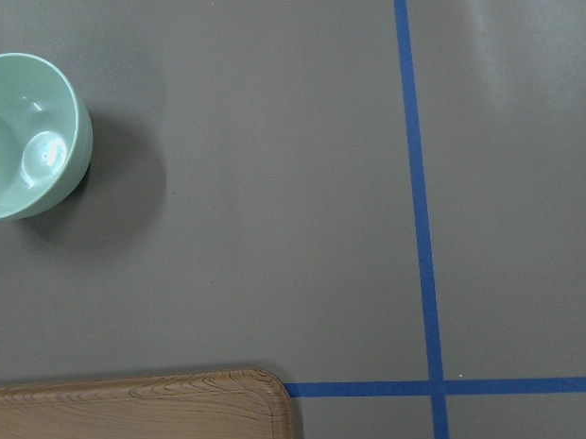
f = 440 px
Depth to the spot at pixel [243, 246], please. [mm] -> 348 mm
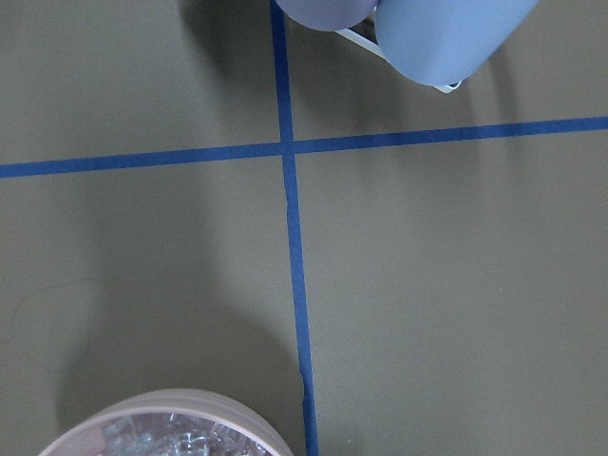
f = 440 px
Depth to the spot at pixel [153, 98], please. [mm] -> 334 mm
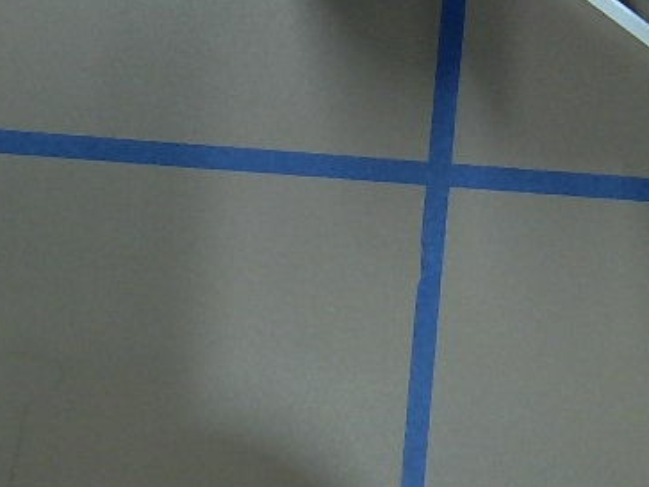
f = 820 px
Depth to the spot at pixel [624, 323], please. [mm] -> 357 mm
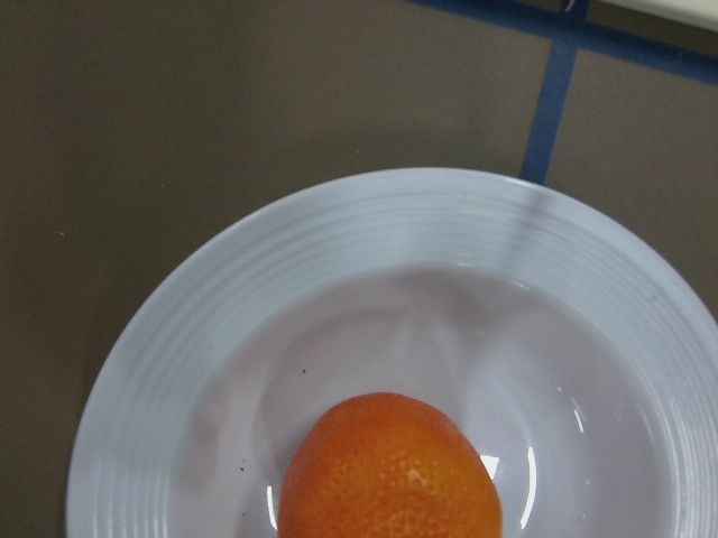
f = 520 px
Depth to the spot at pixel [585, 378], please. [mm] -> 176 mm
